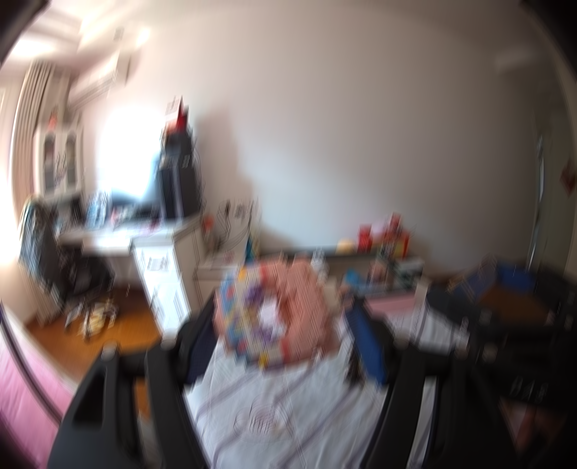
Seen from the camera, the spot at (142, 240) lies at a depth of 1.07 metres.
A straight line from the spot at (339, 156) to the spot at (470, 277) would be 1.51 metres long.
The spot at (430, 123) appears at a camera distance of 1.36 metres.
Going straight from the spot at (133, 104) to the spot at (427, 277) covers 3.07 metres.
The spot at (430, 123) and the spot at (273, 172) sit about 1.38 metres from each other.
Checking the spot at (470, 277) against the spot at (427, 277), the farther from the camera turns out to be the spot at (427, 277).
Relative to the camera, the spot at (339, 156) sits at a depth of 1.47 metres.
